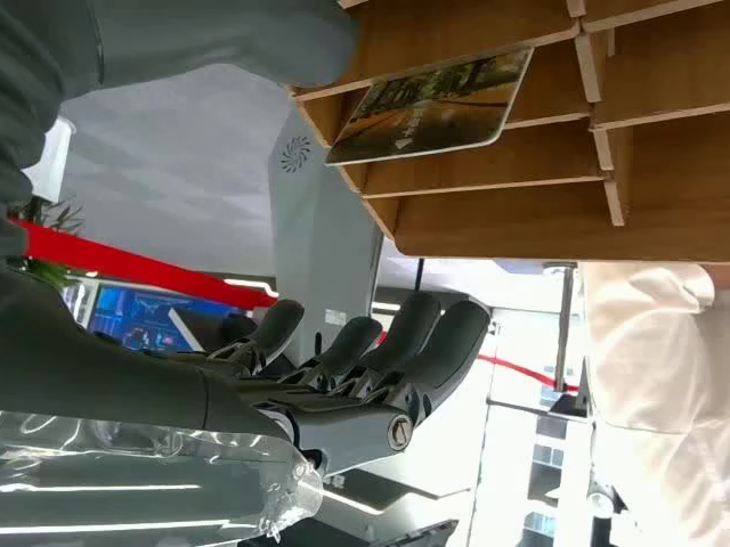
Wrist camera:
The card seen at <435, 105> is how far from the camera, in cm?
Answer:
Its depth is about 14.9 centimeters.
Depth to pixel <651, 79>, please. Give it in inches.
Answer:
The depth is 5.7 inches.
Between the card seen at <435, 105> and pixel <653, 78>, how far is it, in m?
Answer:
0.064 meters or so.
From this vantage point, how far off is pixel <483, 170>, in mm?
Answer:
198 millimeters from the camera.
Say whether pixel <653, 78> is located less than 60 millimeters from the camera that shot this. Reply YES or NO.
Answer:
NO
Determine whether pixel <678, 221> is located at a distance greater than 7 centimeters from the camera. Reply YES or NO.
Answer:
YES
